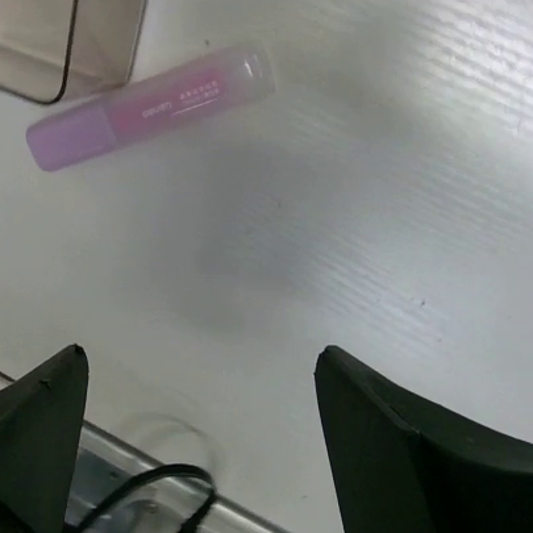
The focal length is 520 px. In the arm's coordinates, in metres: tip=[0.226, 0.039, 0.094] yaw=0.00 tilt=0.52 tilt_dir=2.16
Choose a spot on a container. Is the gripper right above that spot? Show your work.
Container: at (45, 32)
Going straight down, the gripper lands at: (274, 236)
Error right in the picture ≈ -0.110 m
Error up in the picture ≈ 0.089 m
Picture right, in the arm's axes = (cos(yaw), sin(yaw)) = (cos(0.00), sin(0.00)) = (1.000, 0.000)
Picture up, in the arm's axes = (-sin(yaw), cos(yaw)) = (0.000, 1.000)
Move = error right · picture right + error up · picture up = -0.110 · (1.000, 0.000) + 0.089 · (0.000, 1.000) = (-0.110, 0.089) m
Goal = tip + move = (0.226, 0.039) + (-0.110, 0.089) = (0.116, 0.128) m
Length of the move = √((-0.110)² + 0.089²) = 0.141 m
Lined up (within 0.02 m)? 0.141 ≥ 0.02, so no
